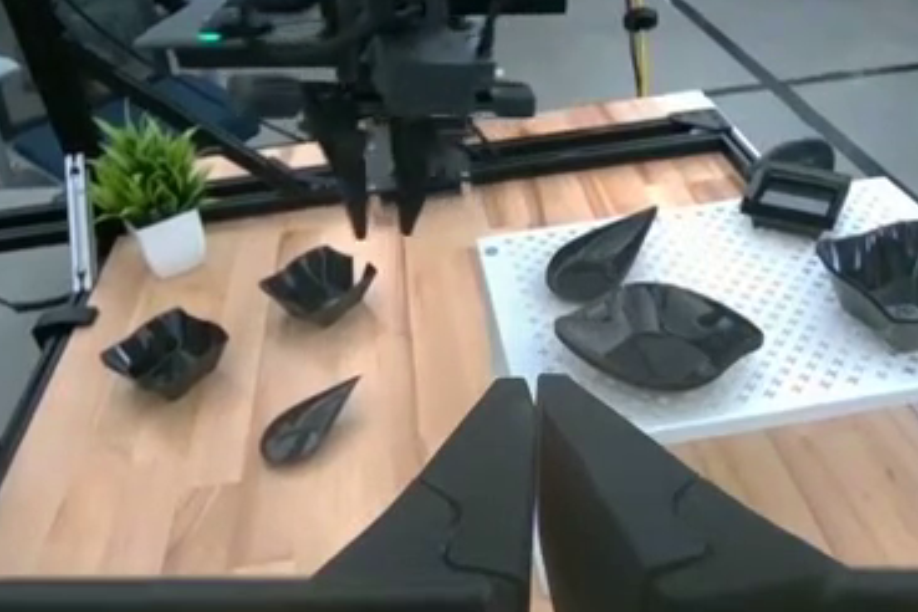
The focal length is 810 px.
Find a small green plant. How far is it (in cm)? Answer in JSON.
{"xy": [148, 187], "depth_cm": 78.7}
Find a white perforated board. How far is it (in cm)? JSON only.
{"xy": [822, 374], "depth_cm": 44.6}
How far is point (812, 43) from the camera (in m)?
3.38
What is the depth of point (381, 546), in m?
0.06
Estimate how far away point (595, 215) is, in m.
0.87
